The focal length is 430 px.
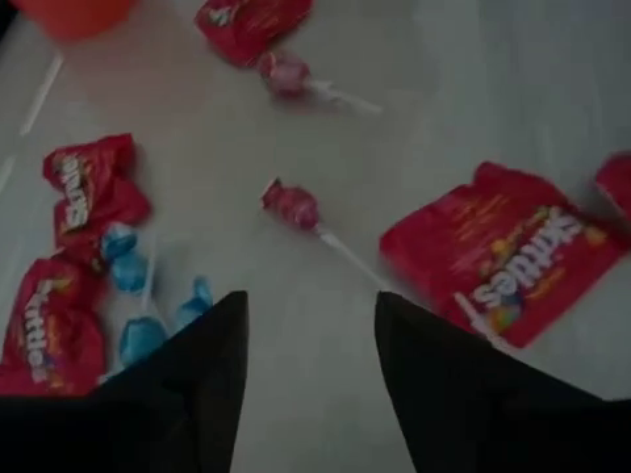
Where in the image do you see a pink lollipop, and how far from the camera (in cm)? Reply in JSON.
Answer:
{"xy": [292, 206], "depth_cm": 22.1}

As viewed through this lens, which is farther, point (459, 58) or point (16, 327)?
point (459, 58)

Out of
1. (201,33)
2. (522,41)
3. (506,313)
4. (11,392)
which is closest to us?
(506,313)

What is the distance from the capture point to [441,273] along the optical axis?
7.57 inches

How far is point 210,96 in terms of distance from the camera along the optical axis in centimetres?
29.1

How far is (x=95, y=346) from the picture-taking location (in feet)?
0.694

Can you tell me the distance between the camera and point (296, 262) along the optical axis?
22.1cm

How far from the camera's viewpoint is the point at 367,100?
26.1 cm

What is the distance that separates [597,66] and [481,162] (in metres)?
0.085

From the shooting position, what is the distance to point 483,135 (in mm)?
234

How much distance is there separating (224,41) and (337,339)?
222 mm

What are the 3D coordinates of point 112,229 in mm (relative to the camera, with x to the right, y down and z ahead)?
(-111, -4, 223)

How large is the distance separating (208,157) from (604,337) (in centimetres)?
22.3

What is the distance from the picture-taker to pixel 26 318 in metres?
0.215

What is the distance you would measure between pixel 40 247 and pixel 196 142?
0.122m

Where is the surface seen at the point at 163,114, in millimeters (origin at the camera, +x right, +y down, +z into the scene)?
(-107, -86, 292)

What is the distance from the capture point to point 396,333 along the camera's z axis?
0.305 ft

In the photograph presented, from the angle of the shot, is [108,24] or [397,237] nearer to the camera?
[397,237]
